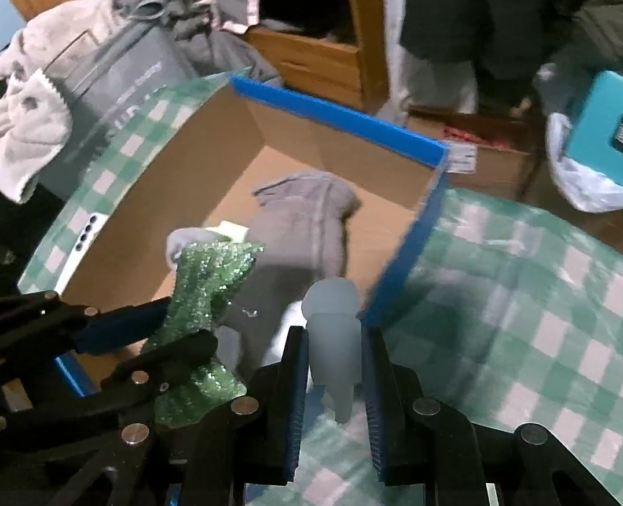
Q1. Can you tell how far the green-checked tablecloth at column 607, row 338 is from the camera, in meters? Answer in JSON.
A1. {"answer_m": 0.238}

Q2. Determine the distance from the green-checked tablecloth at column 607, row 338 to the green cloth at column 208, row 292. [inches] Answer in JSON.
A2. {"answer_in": 13.1}

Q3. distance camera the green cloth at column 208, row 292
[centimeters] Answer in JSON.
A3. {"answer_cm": 16.5}

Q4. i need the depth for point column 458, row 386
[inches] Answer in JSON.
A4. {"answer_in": 9.9}

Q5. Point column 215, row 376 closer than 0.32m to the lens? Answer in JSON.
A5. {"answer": true}

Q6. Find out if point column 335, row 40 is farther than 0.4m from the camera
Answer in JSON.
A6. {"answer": true}

